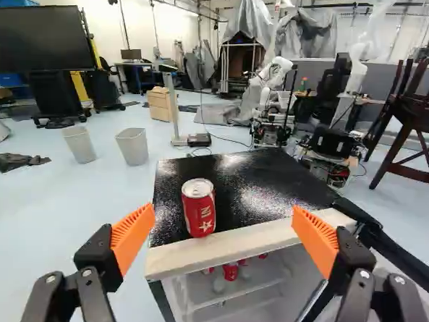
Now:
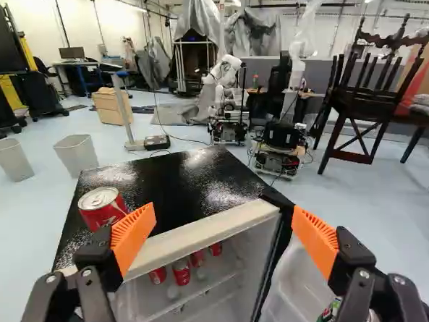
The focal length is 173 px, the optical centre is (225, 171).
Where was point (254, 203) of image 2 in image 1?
[325, 212]
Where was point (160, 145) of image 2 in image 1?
[202, 142]
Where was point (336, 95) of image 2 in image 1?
[401, 103]
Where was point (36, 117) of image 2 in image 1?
[98, 110]
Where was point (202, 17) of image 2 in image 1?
[252, 19]
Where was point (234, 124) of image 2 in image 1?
[276, 127]
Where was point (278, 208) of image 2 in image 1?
[354, 221]
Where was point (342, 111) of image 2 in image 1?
[407, 121]
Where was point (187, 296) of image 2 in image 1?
[232, 293]
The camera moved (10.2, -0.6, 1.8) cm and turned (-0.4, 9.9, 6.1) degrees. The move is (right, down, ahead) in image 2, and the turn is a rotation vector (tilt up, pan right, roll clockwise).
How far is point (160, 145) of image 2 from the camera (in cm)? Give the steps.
In image 1: (202, 142)
Lens distortion: small
Without the rotation = (202, 142) rotated by (0.4, -9.9, -6.1) degrees = (167, 144)
Disparity in x = 167 − 160 = 7 px, too small to triangulate
Depth ≈ 245.0 cm
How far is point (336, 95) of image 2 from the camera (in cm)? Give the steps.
In image 1: (401, 103)
Lens distortion: too large to triangulate
Depth ≈ 186.5 cm
